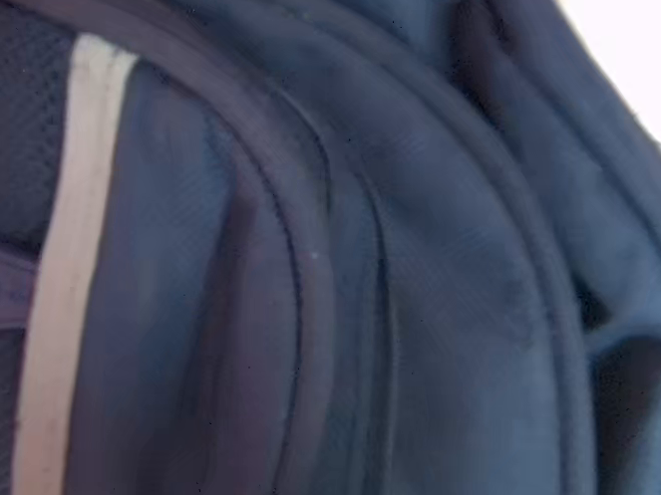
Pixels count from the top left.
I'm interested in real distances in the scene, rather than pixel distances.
Point [39, 425] and point [216, 329] sit about 33 mm from each other.
Point [56, 479] and point [100, 411] sit about 13 mm from each other.
The camera's distance to point [216, 110] comes out to 93 mm.
Point [39, 425] is at a depth of 104 mm.
Point [136, 462] and point [216, 110] sit about 52 mm from each other.
